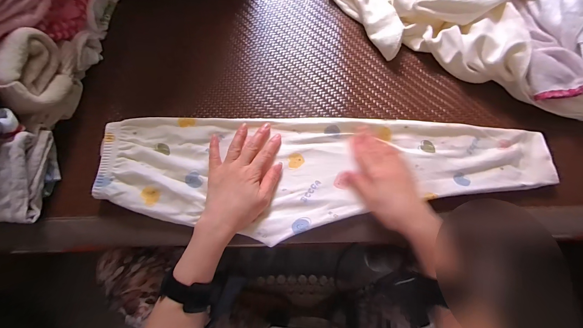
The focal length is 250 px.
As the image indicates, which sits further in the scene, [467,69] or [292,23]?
[292,23]

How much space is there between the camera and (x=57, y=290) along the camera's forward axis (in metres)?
0.827

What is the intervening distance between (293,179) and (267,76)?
200 mm

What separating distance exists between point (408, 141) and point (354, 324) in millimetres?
362

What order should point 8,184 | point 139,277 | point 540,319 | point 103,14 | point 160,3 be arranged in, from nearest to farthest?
point 8,184, point 139,277, point 103,14, point 160,3, point 540,319

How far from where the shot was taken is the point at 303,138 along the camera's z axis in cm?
40.5

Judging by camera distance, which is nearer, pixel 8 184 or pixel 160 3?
pixel 8 184

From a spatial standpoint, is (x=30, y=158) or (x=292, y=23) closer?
(x=30, y=158)

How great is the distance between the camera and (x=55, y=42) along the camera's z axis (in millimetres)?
364

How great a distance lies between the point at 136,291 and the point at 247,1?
0.567 m

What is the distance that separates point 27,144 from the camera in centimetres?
31.8

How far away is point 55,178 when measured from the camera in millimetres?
357

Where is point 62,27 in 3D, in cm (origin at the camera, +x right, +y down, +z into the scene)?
(-34.9, -20.8, 37.8)

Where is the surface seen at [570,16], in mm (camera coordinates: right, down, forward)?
(461, -244, 408)

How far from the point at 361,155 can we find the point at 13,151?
18.02 inches

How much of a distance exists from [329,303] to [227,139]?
0.414 metres

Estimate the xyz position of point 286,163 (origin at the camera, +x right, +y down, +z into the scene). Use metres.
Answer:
(-0.007, -0.001, 0.390)

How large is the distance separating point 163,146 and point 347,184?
0.292m

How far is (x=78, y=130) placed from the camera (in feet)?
1.256

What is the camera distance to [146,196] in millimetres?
349

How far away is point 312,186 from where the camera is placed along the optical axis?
37.9 cm

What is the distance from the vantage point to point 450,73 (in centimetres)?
45.3

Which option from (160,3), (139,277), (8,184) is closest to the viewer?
(8,184)
